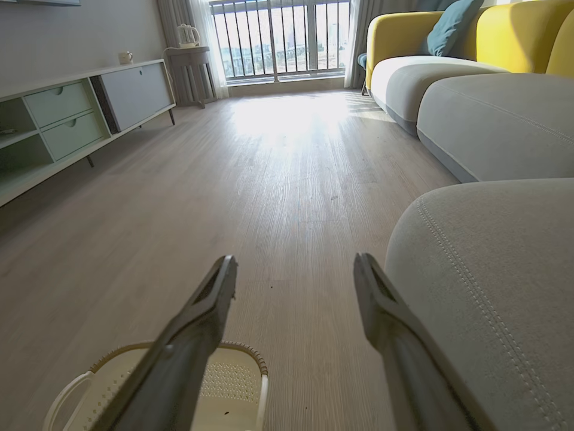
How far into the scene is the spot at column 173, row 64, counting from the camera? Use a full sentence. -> From where the picture was taken, the spot at column 173, row 64 is about 260.9 centimetres away.
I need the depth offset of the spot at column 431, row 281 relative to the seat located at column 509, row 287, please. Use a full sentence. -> From the viewpoint, the spot at column 431, row 281 is farther than the seat located at column 509, row 287 by approximately 8.7 centimetres.
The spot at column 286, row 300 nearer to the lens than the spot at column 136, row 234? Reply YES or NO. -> YES
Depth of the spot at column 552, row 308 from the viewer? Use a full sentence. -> Relative to the camera, the spot at column 552, row 308 sits at a depth of 23.7 centimetres.
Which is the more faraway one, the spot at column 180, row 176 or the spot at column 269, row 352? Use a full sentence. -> Checking the spot at column 180, row 176 against the spot at column 269, row 352, the farther from the camera turns out to be the spot at column 180, row 176.
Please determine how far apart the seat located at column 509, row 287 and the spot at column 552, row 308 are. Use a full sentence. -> The Euclidean distance from the seat located at column 509, row 287 to the spot at column 552, row 308 measures 3.7 centimetres.
